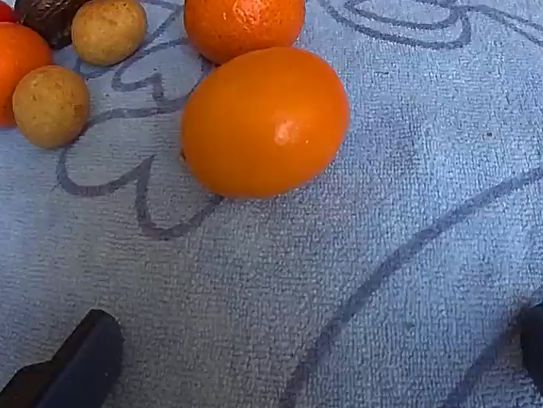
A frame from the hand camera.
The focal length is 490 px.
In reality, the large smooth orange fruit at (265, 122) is 0.043 metres wide.
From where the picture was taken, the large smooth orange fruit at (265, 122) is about 0.112 metres away.
